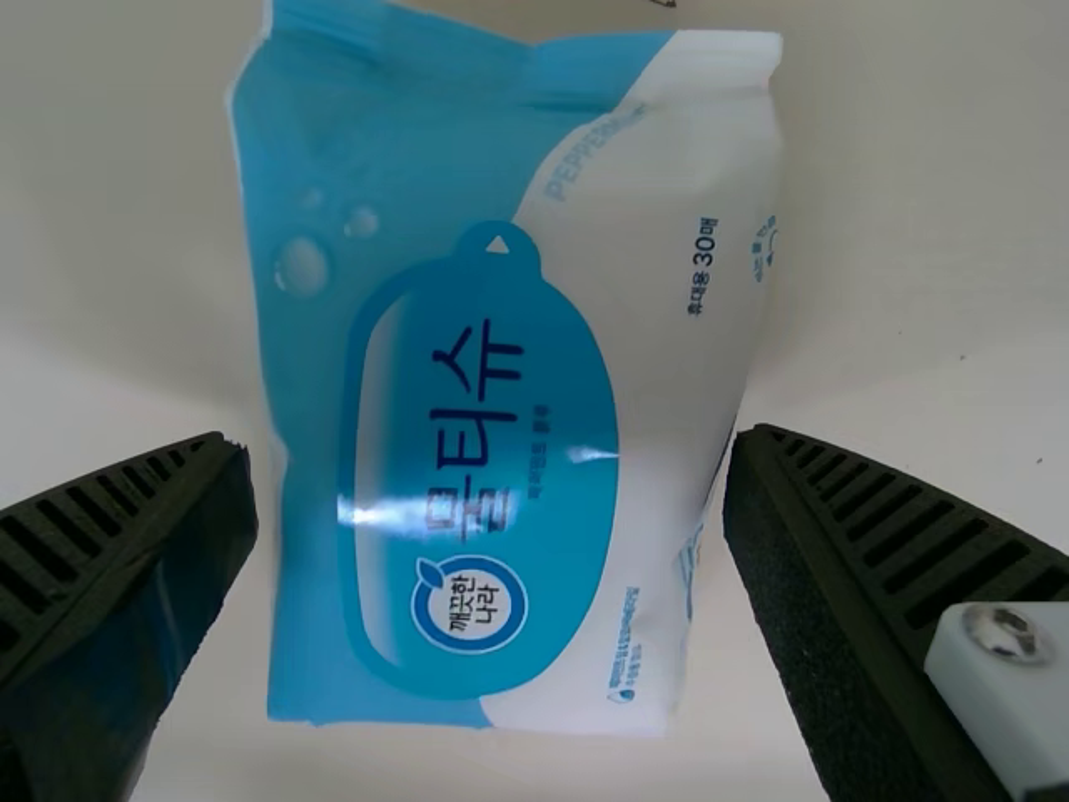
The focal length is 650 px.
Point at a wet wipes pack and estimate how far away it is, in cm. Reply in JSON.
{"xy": [513, 241], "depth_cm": 9.4}
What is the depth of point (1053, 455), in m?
0.154
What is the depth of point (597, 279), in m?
0.096
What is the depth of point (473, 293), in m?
0.095
